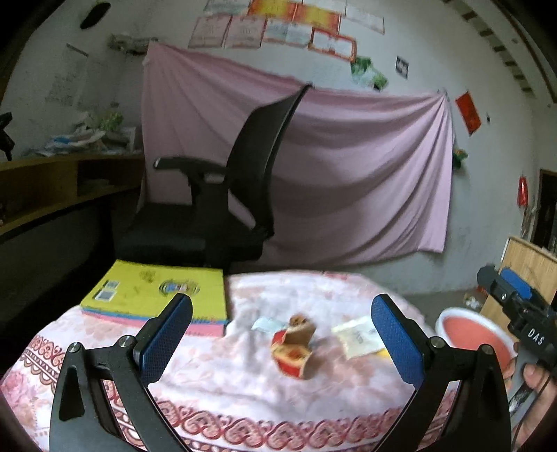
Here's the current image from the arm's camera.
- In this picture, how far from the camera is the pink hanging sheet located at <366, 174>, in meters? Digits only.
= 1.033
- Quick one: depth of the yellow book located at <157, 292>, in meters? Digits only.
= 0.258
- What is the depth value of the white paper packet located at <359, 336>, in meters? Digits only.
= 0.243
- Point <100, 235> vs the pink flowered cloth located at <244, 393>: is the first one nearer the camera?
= no
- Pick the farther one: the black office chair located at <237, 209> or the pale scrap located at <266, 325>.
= black office chair
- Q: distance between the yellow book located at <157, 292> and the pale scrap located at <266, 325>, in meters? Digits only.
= 0.160
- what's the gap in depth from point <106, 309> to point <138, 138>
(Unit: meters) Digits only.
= 0.609
